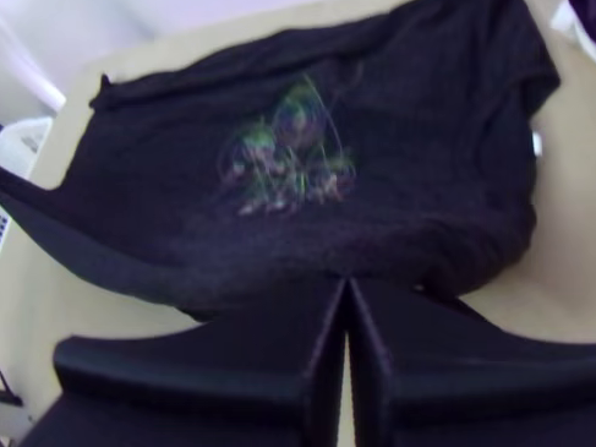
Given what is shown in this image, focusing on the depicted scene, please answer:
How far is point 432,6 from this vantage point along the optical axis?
0.392 meters

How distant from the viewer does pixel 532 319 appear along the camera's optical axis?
25.7 cm

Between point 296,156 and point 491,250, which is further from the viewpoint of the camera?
point 296,156

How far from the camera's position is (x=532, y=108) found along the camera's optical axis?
31.1 centimetres

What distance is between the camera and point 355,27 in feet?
1.442

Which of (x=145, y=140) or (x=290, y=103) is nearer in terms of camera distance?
(x=290, y=103)

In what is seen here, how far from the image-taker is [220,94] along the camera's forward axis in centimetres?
51.0

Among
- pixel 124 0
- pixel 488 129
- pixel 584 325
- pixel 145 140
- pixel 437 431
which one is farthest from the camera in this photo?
pixel 124 0

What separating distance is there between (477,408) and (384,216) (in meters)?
0.308

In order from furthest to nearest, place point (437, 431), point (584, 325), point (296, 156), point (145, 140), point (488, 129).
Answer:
1. point (145, 140)
2. point (296, 156)
3. point (488, 129)
4. point (584, 325)
5. point (437, 431)

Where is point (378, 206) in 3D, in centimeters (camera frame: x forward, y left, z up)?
(34.6, -6.7, 1.4)

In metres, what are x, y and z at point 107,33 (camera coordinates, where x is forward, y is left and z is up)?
(0.811, 0.446, 0.408)

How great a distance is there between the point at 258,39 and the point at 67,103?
0.518 meters

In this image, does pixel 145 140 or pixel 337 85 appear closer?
pixel 337 85

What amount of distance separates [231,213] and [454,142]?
0.737 feet

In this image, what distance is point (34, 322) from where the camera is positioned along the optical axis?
0.542 metres

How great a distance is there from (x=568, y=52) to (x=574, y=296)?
0.232 meters

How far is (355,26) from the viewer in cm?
44.2

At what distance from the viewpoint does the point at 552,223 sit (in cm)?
27.3

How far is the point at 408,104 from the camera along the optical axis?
369 millimetres

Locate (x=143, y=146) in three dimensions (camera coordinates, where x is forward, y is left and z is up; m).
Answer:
(0.550, 0.216, 0.101)

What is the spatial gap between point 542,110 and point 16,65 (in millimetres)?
1298

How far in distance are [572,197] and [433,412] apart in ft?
0.998
